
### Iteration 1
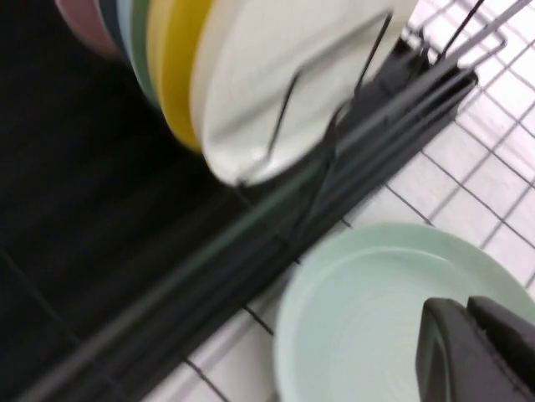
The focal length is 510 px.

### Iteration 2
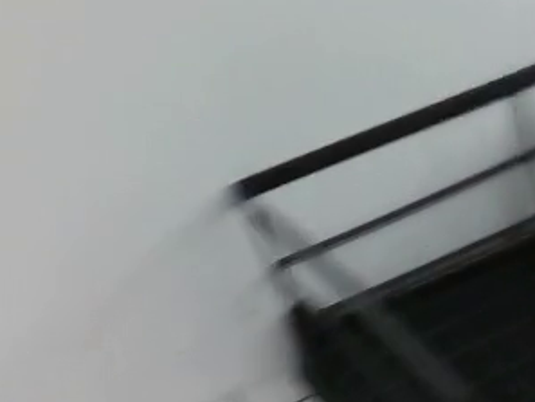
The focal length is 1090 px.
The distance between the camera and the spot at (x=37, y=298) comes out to 60.9 centimeters.
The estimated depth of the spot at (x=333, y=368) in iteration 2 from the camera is 62.9 centimeters.
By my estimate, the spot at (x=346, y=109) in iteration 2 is 63.5 centimeters from the camera.
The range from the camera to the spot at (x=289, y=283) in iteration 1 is 36.9 centimeters.
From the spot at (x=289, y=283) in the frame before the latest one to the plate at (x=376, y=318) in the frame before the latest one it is 6.8 centimeters.
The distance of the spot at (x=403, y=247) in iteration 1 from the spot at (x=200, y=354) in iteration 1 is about 18.0 centimeters.
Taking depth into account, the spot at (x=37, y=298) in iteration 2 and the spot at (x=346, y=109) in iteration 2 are 20.1 centimeters apart.
